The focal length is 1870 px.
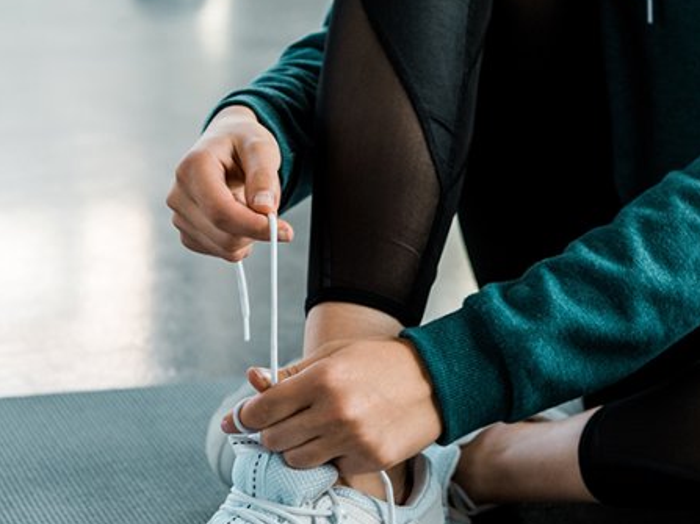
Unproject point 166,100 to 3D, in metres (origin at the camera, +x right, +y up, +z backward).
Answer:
(-0.27, 0.24, -2.81)

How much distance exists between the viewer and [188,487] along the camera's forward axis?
1383 millimetres

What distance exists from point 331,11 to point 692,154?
28 centimetres

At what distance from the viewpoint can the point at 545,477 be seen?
1290mm

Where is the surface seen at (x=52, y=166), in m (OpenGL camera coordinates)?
(-0.39, 0.12, -2.44)

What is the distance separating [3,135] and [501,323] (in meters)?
1.69

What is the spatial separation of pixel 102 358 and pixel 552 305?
79 cm

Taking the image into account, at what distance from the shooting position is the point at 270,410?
1007mm

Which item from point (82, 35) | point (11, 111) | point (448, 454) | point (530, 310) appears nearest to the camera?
point (530, 310)

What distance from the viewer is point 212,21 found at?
3.45 m

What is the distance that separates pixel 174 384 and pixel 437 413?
2.15 ft

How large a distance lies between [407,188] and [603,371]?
0.59 ft

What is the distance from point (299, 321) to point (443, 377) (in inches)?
34.6

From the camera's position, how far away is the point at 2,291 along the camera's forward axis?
1937 mm

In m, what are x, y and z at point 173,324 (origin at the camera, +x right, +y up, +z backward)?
(-0.17, -0.06, -1.84)

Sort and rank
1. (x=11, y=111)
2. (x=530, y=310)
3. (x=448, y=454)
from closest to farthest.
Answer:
(x=530, y=310) < (x=448, y=454) < (x=11, y=111)

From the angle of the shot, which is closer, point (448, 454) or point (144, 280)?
point (448, 454)

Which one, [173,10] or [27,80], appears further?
[173,10]

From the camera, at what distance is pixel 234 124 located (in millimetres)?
1179

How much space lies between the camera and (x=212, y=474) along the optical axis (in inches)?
55.6

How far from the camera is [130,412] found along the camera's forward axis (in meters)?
1.55

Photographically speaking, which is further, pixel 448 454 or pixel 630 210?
pixel 448 454

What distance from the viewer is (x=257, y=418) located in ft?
3.33
